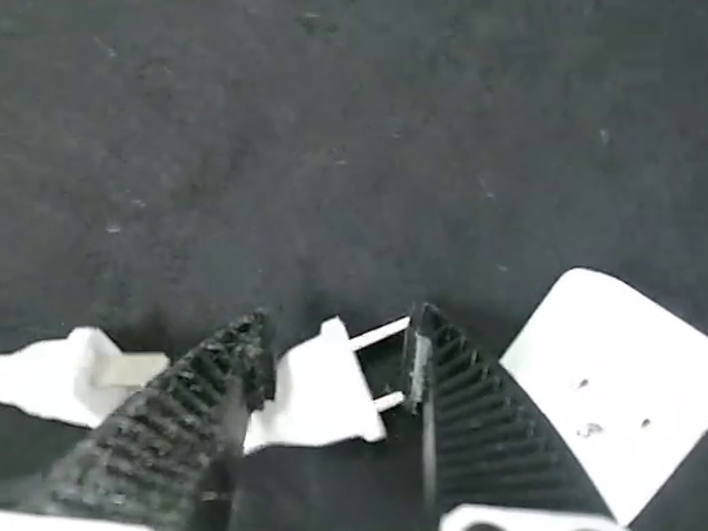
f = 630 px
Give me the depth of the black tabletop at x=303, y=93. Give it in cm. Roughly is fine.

13

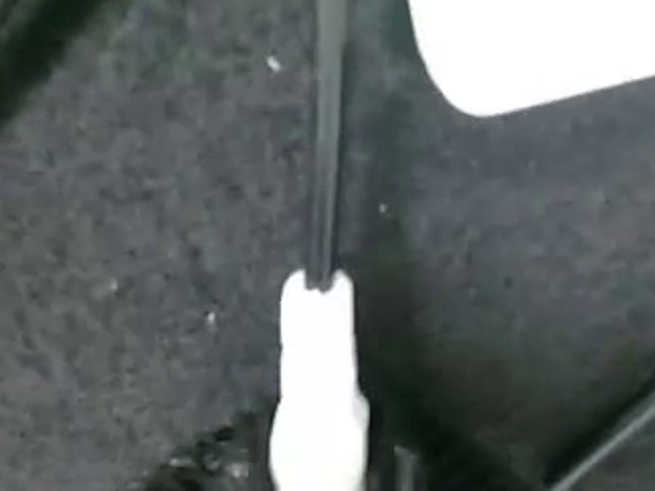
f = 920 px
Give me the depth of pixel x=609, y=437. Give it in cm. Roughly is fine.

12

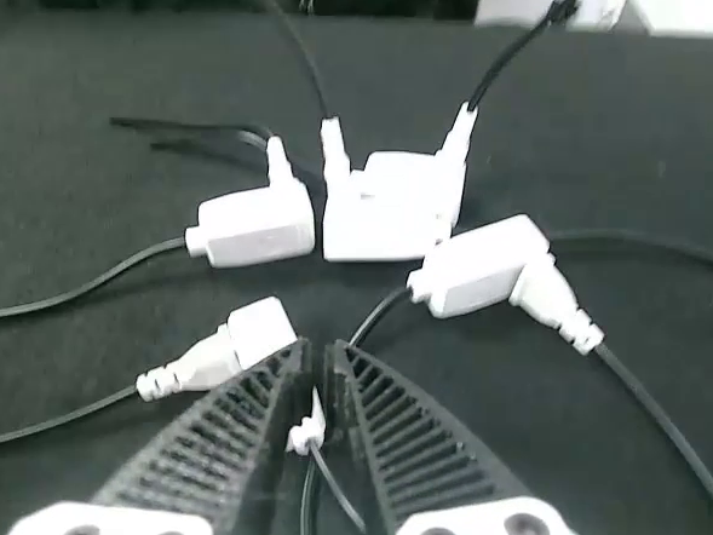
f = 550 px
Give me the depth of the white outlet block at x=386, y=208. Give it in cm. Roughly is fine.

23

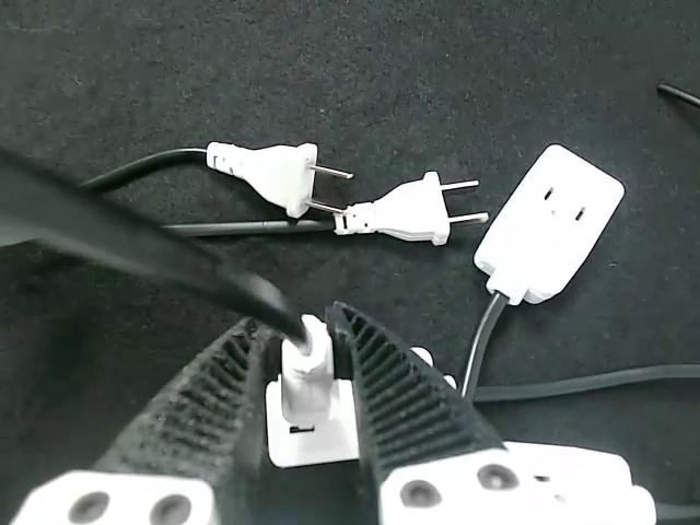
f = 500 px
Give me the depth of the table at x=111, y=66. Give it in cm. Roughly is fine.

19

